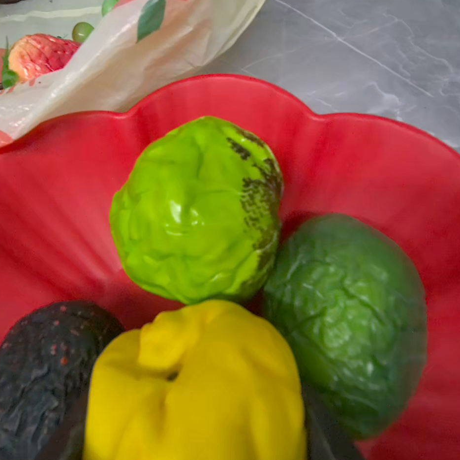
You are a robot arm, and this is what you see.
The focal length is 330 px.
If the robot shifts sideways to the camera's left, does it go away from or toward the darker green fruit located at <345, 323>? away from
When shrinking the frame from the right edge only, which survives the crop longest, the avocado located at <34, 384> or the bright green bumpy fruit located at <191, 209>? the avocado
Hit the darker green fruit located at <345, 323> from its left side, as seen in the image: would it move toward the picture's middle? no
